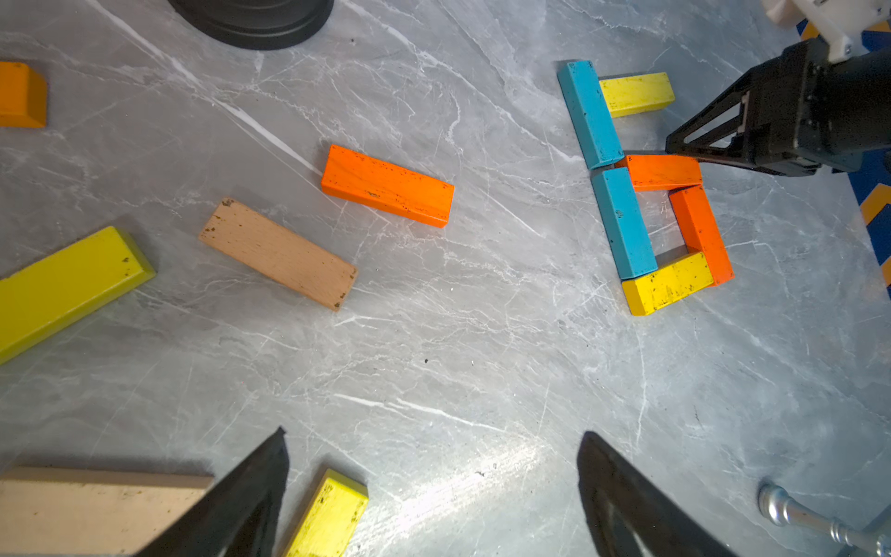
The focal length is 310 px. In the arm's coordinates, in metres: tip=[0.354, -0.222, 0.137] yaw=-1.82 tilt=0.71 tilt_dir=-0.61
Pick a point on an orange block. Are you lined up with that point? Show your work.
Orange block: pixel (360, 178)
Where the gripper would land, going straight down: (384, 389)
Offset right in the image ≈ -0.022 m
Offset up in the image ≈ 0.130 m
Image right, in the arm's axes = (cos(yaw), sin(yaw)) = (cos(-1.82), sin(-1.82)) = (-0.247, -0.969)
Image up, in the arm's axes = (-sin(yaw), cos(yaw)) = (0.969, -0.247)
Move = offset right * image right + offset up * image up = -0.022 * (-0.247, -0.969) + 0.130 * (0.969, -0.247) = (0.131, -0.011) m
Goal = tip + move = (0.354, -0.222) + (0.131, -0.011) = (0.485, -0.233) m
Distance to move = sqrt(0.131^2 + (-0.011)^2) = 0.131 m
Lined up (within 0.02 m)? 0.131 >= 0.02, so no
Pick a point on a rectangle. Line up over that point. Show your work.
Rectangle: pixel (239, 233)
Where the gripper would land, going straight down: (384, 389)
Offset right in the image ≈ -0.090 m
Offset up in the image ≈ 0.089 m
Image right, in the arm's axes = (cos(yaw), sin(yaw)) = (cos(-1.82), sin(-1.82)) = (-0.247, -0.969)
Image up, in the arm's axes = (-sin(yaw), cos(yaw)) = (0.969, -0.247)
Move = offset right * image right + offset up * image up = -0.090 * (-0.247, -0.969) + 0.089 * (0.969, -0.247) = (0.108, 0.065) m
Goal = tip + move = (0.354, -0.222) + (0.108, 0.065) = (0.462, -0.157) m
Distance to move = sqrt(0.108^2 + 0.065^2) = 0.126 m
Lined up already (within 0.02 m)? 0.126 >= 0.02, so no
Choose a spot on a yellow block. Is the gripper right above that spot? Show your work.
Yellow block: pixel (663, 287)
Where the gripper would land, going straight down: (384, 389)
Offset right in the image ≈ 0.234 m
Offset up in the image ≈ 0.071 m
Image right, in the arm's axes = (cos(yaw), sin(yaw)) = (cos(-1.82), sin(-1.82)) = (-0.247, -0.969)
Image up, in the arm's axes = (-sin(yaw), cos(yaw)) = (0.969, -0.247)
Move = offset right * image right + offset up * image up = 0.234 * (-0.247, -0.969) + 0.071 * (0.969, -0.247) = (0.011, -0.244) m
Goal = tip + move = (0.354, -0.222) + (0.011, -0.244) = (0.365, -0.466) m
Distance to move = sqrt(0.011^2 + (-0.244)^2) = 0.244 m
Lined up (within 0.02 m)? 0.244 >= 0.02, so no
